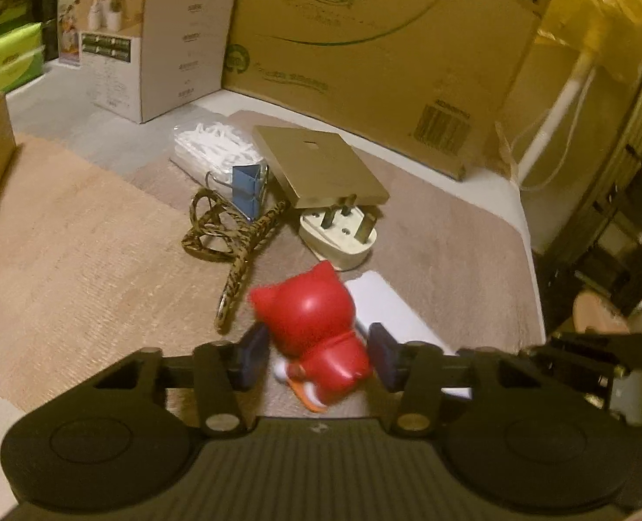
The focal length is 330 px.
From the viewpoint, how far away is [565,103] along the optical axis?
0.538 metres

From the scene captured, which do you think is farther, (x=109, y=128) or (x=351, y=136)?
(x=351, y=136)

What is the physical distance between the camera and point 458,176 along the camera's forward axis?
13.44 inches

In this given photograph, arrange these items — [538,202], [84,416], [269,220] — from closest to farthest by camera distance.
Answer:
[84,416], [269,220], [538,202]

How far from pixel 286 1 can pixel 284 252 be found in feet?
0.894

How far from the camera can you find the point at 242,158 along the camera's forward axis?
231 millimetres

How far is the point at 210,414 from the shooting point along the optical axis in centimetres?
6.4

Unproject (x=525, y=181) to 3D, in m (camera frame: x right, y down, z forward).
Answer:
(0.544, -0.206, 0.729)

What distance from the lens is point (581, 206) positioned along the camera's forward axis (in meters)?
0.647

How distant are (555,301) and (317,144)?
915 mm

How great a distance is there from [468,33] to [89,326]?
377mm

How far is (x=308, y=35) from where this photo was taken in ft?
0.939

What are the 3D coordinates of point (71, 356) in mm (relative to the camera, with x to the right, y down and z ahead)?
(-132, 52, 130)

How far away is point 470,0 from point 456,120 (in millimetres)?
132

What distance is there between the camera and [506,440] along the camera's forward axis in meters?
0.050

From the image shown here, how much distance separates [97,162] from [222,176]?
0.127 meters

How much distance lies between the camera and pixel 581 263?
0.748 meters

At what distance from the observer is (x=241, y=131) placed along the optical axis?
0.844ft

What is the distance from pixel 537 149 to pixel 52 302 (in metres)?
0.911

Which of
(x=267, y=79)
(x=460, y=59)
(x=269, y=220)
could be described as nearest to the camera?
(x=269, y=220)

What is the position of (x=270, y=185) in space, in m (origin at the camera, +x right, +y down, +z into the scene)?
(-0.036, -0.054, 0.227)

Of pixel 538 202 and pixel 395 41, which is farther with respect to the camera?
pixel 538 202

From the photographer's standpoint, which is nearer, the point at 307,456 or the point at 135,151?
the point at 307,456
